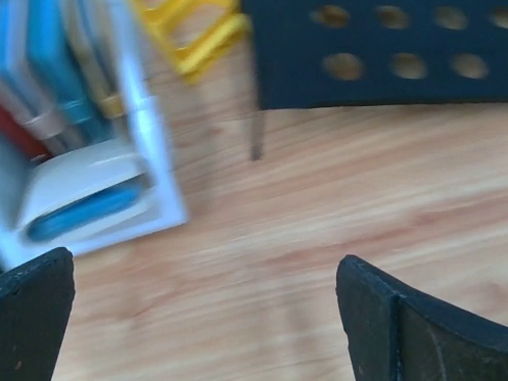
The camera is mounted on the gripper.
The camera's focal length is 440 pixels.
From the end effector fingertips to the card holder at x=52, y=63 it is 0.175 metres.
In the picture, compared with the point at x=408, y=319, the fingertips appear higher.
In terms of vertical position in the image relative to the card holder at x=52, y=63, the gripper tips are further down.
